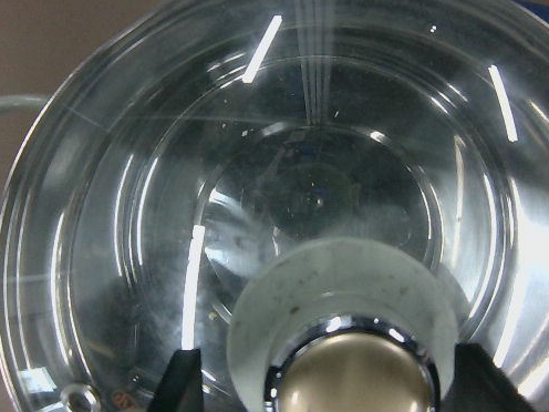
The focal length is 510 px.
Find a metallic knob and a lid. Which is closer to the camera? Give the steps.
Metallic knob: at (355, 389), depth: about 12.6 cm
Lid: at (154, 185), depth: about 25.1 cm
Compare the depths: 12.6 < 25.1
Answer: metallic knob
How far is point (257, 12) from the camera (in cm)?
17.6
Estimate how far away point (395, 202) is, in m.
0.28
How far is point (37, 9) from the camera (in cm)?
29.8
